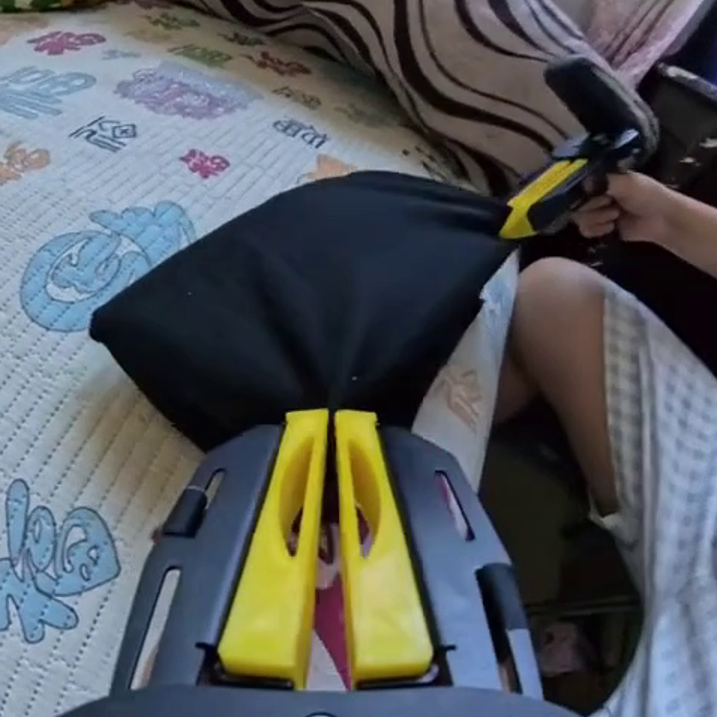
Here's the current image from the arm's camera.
Estimate depth: pixel (131,62). Answer: ~49.9 centimeters.
Estimate depth: pixel (128,429). Answer: ~23.9 centimeters.
8 centimeters: is pixel (78,686) farther than that from the camera? Answer: Yes.
what's the real distance pixel (611,452) to pixel (545,512) Answer: ~78.4 centimeters.
Say which is more distant from the camera: pixel (611,452) or pixel (77,477). Answer: Pixel (611,452).
What depth does the camera see pixel (356,42) at? Answer: ~59.7 centimeters.
So how far away from us is pixel (545,512) in this picture? Answer: ~106.2 centimeters.
